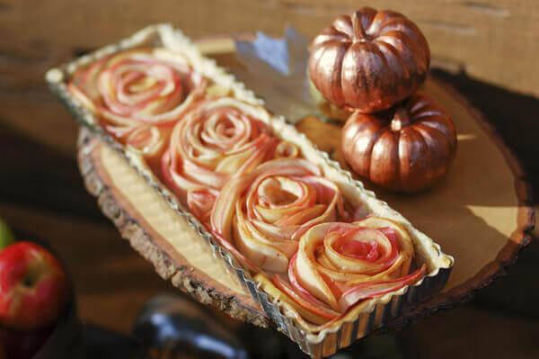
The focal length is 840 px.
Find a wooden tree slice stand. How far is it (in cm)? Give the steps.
Pixel: (445, 210)
Edge pixels: (103, 210), (531, 203)
Size in pixels = sqrt((531 - 103)^2 + (210 - 203)^2) = 428 px
Real size: about 32.0 cm
Distance from the camera = focal length * real size / size in pixels = 840 * 32.0 / 428 = 62.8 cm
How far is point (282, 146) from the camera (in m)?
0.646
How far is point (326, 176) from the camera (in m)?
0.621
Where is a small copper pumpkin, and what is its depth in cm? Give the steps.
Pixel: (368, 60)
Edge pixels: (309, 72), (428, 48)
Size in pixels = sqrt((428 - 309)^2 + (72 - 48)^2) = 121 px
Real size: about 9.0 cm
Distance from the camera = focal length * real size / size in pixels = 840 * 9.0 / 121 = 62.5 cm
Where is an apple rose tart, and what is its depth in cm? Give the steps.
Pixel: (346, 267)
Edge pixels: (270, 292), (410, 242)
Size in pixels = sqrt((410 - 270)^2 + (292 - 242)^2) = 149 px
Real size: about 9.8 cm
Distance from the camera = focal length * real size / size in pixels = 840 * 9.8 / 149 = 55.2 cm
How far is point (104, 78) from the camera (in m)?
0.727
